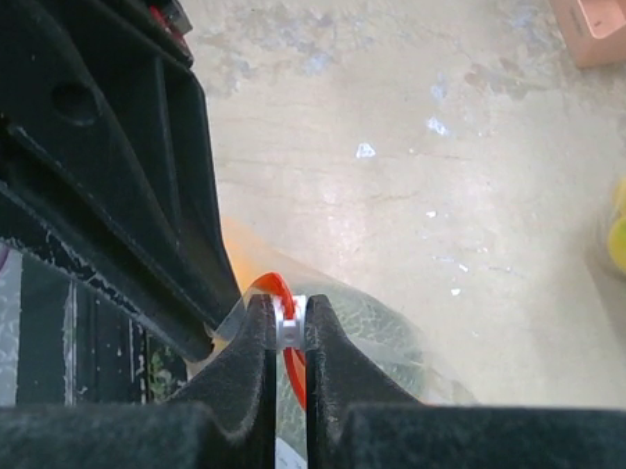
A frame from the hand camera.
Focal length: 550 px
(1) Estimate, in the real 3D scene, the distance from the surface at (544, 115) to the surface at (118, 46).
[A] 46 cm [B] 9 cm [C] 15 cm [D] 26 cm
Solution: A
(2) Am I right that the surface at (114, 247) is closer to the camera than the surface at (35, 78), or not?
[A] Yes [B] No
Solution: B
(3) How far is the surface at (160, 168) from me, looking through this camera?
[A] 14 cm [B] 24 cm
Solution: A
